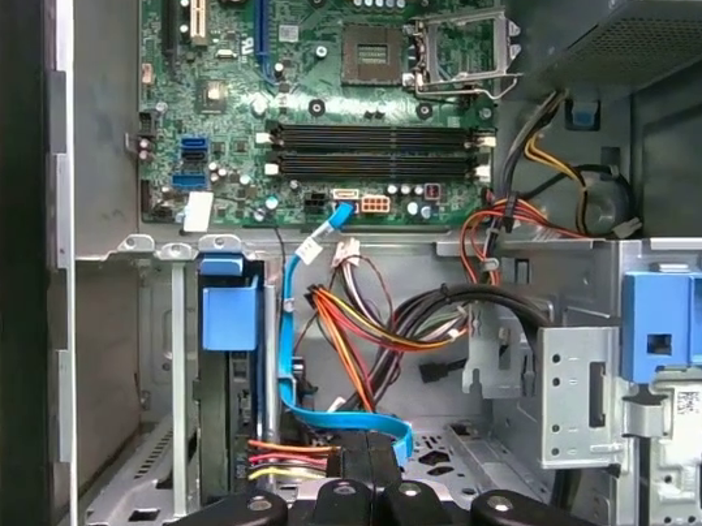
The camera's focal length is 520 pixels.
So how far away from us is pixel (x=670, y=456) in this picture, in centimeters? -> 22.6
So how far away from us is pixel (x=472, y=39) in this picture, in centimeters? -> 35.7
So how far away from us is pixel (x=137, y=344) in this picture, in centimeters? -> 35.0
